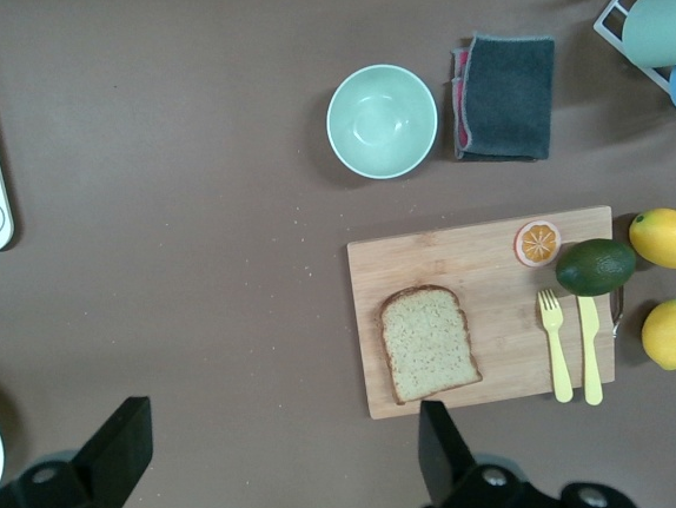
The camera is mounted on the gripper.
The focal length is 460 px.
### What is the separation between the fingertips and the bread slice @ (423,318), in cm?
41.6 cm in a straight line.

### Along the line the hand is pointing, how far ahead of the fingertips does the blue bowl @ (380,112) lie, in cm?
The blue bowl @ (380,112): 38.1 cm.

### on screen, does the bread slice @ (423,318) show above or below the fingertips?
In the picture, the bread slice @ (423,318) is above the fingertips.

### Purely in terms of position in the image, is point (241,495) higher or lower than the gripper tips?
Point (241,495) is lower in the image.

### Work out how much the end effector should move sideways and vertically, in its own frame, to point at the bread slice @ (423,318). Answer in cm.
The gripper should go 14.1 cm right and 7.6 cm down.

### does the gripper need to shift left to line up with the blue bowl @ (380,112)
No.

